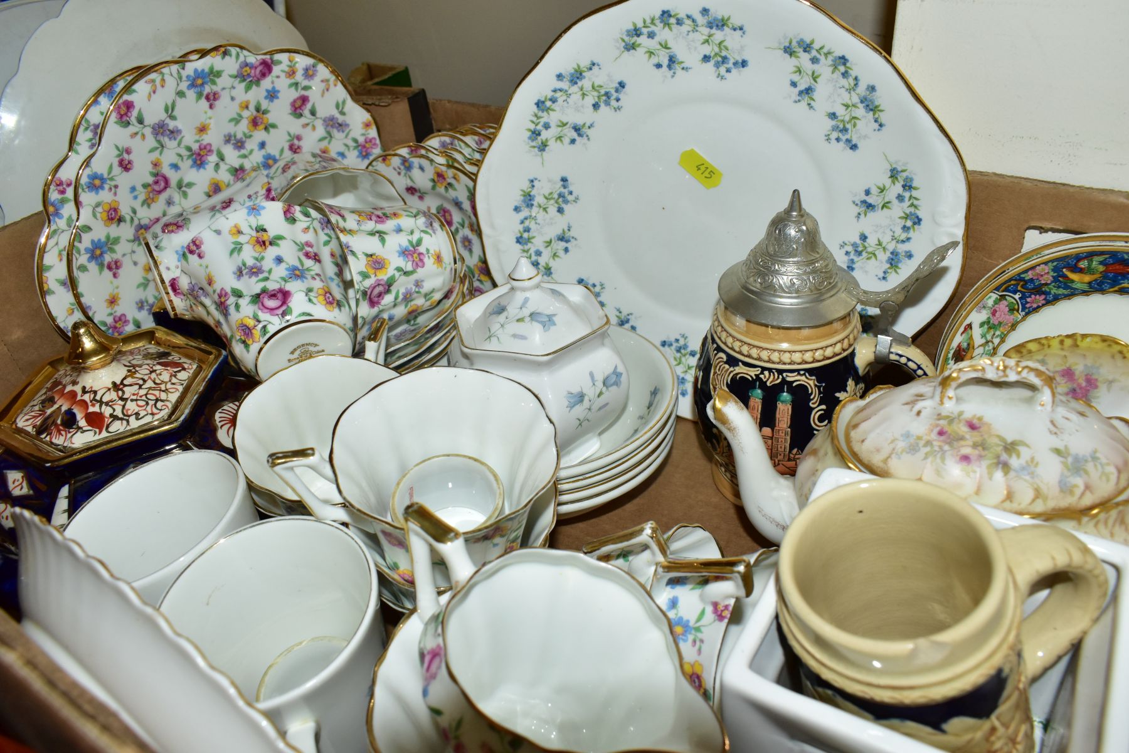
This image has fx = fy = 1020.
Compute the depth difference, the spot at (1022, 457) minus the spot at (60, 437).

-8.4 centimeters.

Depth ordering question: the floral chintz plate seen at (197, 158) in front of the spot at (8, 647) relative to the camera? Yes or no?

No.

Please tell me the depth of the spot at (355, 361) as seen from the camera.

46.5 centimeters.

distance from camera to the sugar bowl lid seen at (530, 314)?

45.5 centimeters.

